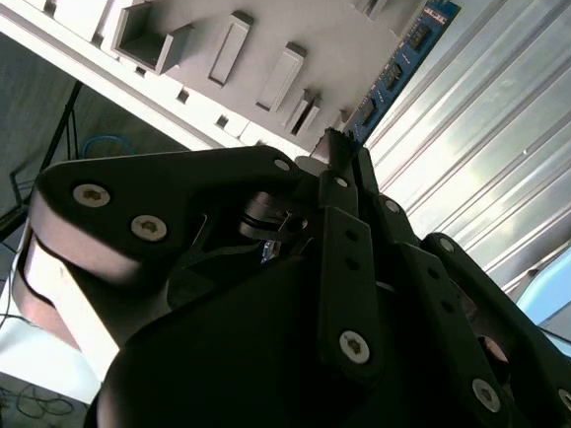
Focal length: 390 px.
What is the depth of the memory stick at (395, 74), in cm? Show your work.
Physical size ≈ 5.9 cm
Endpoints: (352, 136), (447, 0)
Size in pixels = √((447 − 352)² + (136 − 0)²) = 166 px
Depth = focal length × physical size / size in pixels = 390 × 5.9 / 166 = 13.9 cm
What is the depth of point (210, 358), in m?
0.061
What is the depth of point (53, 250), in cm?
7.2
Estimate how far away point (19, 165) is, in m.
1.385
